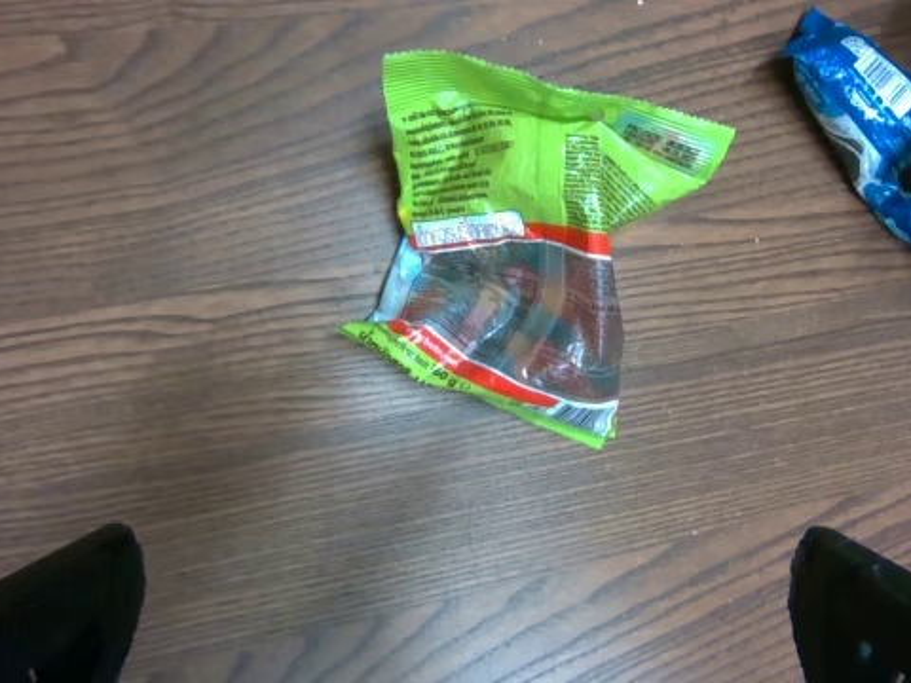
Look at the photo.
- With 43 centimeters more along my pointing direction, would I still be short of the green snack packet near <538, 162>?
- No
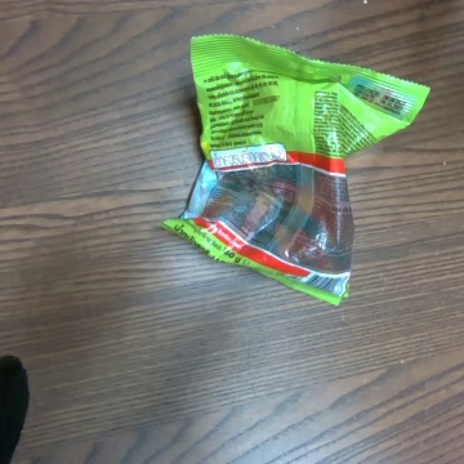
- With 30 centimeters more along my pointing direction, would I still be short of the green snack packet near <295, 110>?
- No
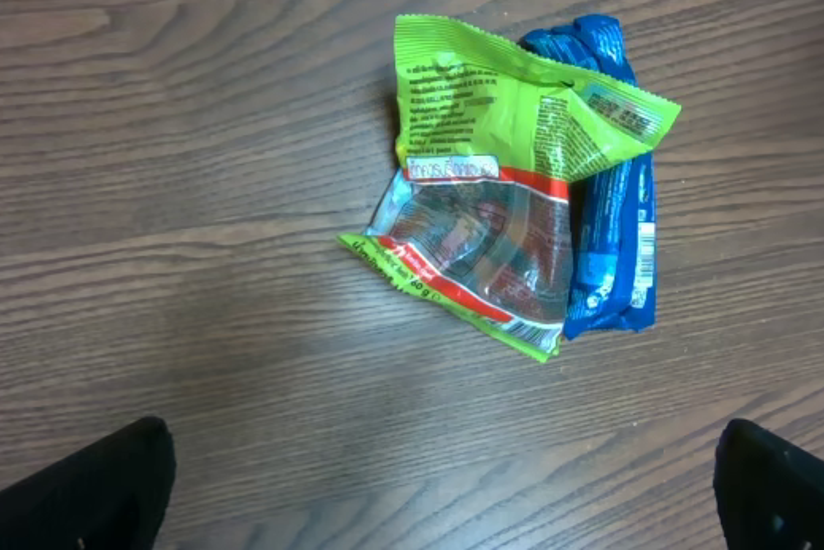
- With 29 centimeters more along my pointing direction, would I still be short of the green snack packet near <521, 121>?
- No
